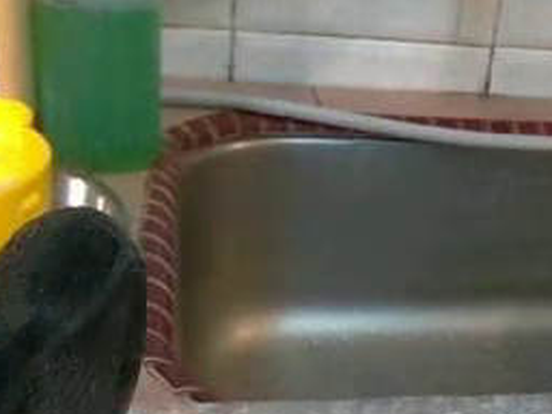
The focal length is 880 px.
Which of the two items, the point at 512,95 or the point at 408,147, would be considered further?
the point at 512,95

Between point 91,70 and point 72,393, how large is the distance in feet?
1.221

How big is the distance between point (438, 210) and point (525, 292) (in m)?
0.099

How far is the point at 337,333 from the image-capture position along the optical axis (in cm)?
60.0

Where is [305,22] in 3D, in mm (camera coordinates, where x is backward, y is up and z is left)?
(-624, 132, -21)

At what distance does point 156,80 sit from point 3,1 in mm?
83

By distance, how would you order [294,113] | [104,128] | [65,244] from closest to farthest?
[65,244] < [104,128] < [294,113]

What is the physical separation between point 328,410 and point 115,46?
0.822 ft

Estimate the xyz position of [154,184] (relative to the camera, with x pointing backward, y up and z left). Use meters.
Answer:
(-0.455, 0.012, 0.063)

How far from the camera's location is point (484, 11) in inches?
24.93

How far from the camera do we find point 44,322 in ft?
0.254

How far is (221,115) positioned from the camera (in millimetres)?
565

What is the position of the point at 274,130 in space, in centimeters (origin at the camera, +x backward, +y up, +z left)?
(-56.7, 5.0, 0.0)

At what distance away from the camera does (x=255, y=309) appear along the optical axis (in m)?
0.582

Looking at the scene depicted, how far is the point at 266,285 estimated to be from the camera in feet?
1.916

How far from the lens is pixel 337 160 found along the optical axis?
22.36 inches

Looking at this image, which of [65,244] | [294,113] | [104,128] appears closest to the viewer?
[65,244]

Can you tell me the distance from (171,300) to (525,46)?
0.406 metres

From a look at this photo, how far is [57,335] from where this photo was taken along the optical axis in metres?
0.076

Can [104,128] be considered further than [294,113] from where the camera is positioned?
No

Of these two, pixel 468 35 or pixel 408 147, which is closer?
pixel 408 147

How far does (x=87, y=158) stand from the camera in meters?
0.453

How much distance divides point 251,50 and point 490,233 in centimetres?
21.6
